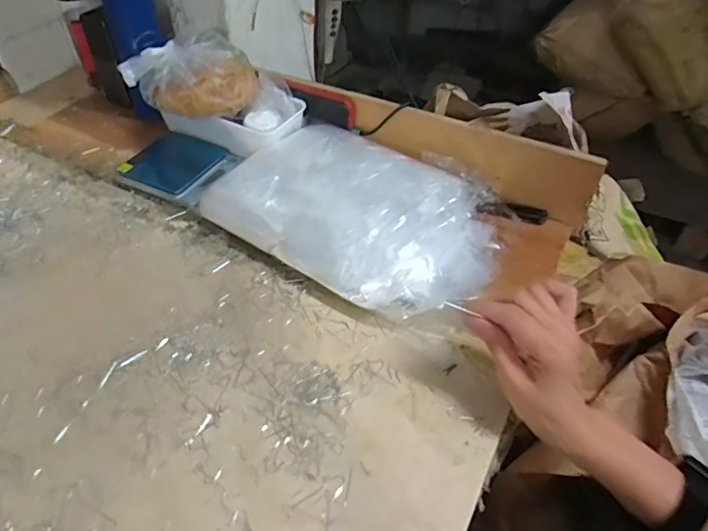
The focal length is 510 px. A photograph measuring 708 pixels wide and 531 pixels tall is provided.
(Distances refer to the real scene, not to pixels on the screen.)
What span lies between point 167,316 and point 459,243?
0.294 meters

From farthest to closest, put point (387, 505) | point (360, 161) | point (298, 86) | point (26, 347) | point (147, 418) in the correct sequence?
1. point (298, 86)
2. point (360, 161)
3. point (26, 347)
4. point (147, 418)
5. point (387, 505)

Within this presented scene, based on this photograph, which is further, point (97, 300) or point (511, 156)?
point (511, 156)

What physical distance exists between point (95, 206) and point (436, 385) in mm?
437

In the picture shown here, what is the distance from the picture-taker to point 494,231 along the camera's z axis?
1.839ft

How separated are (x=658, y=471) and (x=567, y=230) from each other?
27.2 centimetres

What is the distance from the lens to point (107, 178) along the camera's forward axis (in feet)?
2.016

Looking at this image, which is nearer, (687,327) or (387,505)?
(387,505)

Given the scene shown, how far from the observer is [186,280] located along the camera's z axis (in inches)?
20.10

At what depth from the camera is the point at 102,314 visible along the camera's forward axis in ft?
1.577

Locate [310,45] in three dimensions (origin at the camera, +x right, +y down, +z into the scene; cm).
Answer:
(-7.2, -36.2, 82.2)

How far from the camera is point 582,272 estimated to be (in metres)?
0.661

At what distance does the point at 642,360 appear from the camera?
1.702 feet

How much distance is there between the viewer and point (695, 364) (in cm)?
63.3

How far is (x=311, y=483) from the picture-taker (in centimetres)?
37.6

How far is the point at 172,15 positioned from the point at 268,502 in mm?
621

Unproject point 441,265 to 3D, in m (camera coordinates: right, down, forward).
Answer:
(0.083, 0.000, 0.484)

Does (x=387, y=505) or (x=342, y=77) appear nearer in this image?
(x=387, y=505)

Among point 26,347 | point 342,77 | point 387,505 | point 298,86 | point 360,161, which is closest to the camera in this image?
point 387,505

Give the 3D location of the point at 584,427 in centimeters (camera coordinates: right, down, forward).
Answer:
(16.4, 11.6, 37.0)

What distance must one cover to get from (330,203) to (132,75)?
0.951 feet

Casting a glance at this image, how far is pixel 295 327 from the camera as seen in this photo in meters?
0.474
